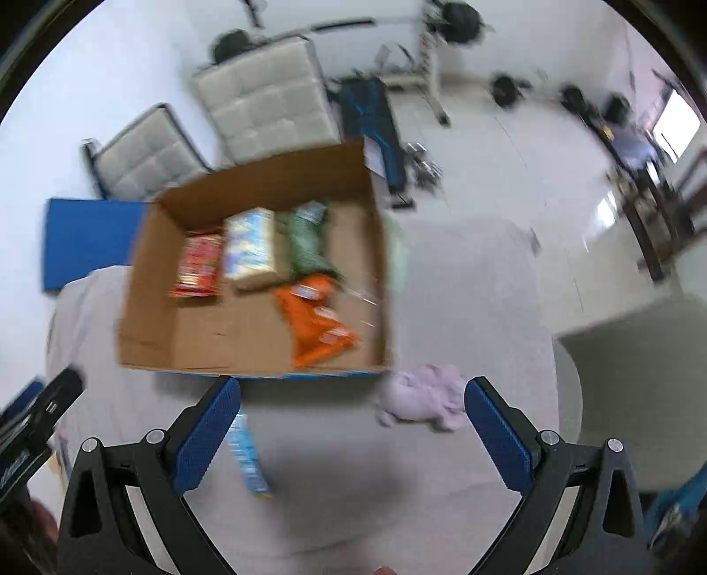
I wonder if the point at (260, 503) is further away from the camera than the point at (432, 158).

no

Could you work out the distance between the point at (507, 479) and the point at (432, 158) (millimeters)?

about 1432 mm

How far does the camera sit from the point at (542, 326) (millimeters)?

about 282 mm

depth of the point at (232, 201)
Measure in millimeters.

about 341 mm

